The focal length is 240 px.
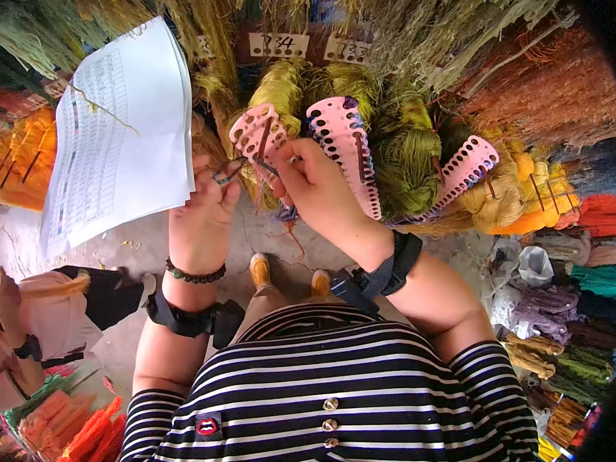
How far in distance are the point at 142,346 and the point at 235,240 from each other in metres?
1.010

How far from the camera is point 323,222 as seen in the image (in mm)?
256

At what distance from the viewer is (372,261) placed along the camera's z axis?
261 millimetres

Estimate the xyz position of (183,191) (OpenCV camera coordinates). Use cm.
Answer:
(-9.7, -3.2, 17.2)

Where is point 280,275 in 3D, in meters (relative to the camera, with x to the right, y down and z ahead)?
(-0.147, 0.241, 1.299)

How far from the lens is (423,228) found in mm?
616

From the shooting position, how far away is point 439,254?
148.5 centimetres

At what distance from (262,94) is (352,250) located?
0.662 ft

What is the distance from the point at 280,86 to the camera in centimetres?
24.6

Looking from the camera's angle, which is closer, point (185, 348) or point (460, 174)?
point (185, 348)

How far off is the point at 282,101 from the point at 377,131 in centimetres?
15.5

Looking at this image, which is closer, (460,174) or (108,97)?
(108,97)

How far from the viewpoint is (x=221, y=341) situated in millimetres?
277

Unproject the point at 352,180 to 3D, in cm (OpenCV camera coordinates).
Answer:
(7.1, -7.8, 36.9)

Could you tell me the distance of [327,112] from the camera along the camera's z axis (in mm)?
249

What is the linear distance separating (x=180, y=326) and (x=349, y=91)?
0.360 metres

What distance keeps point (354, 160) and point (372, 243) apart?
0.132 meters

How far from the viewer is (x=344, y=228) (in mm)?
253

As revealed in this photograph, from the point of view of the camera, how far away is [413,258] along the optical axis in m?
0.251

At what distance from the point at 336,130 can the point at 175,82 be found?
0.701ft
